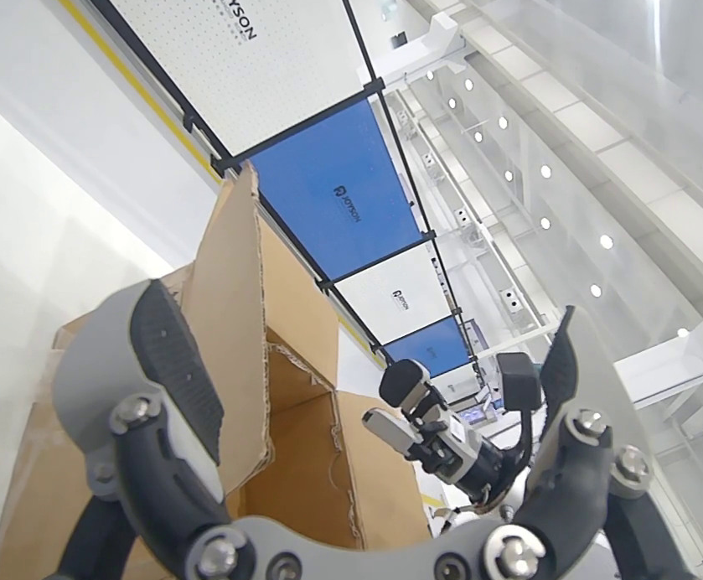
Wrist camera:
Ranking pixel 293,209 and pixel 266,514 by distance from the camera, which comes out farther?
pixel 293,209
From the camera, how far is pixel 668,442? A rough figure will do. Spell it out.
seven hundred seventy-nine centimetres
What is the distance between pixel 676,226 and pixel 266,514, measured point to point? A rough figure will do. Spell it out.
eight hundred seventy-five centimetres
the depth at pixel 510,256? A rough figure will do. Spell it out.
nine hundred eighty-nine centimetres
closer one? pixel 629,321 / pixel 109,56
pixel 109,56
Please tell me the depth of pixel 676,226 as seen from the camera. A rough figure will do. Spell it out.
six hundred seventy-seven centimetres
